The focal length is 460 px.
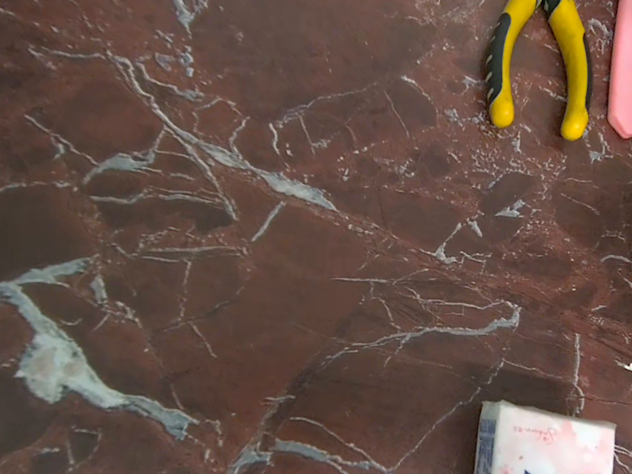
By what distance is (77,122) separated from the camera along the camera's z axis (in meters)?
0.227

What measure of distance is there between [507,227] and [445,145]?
1.95 inches

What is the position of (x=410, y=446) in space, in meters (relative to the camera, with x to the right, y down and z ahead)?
(0.040, 0.083, 0.183)

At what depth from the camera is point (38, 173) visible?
22.0 centimetres

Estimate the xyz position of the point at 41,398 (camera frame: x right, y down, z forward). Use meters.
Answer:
(-0.099, 0.058, 0.192)

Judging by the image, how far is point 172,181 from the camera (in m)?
0.219

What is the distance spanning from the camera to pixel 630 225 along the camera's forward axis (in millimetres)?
214

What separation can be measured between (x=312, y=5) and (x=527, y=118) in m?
0.123

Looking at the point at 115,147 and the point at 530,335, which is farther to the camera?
the point at 115,147

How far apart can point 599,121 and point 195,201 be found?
0.212m

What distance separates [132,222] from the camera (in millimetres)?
213

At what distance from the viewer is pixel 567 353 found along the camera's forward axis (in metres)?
0.194

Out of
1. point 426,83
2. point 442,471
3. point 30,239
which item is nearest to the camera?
point 442,471

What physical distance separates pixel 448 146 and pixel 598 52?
113 mm

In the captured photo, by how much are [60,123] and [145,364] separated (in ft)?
0.341

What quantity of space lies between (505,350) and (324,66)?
15.6cm

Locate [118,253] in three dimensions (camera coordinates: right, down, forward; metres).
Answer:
(-0.077, 0.008, 0.209)

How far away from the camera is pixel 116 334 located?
0.199 metres

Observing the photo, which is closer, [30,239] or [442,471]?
[442,471]

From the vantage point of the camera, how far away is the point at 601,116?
0.765ft

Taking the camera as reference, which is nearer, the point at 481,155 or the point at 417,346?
the point at 417,346

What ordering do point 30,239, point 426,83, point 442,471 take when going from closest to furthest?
point 442,471 → point 30,239 → point 426,83

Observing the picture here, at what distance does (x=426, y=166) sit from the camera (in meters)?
0.223
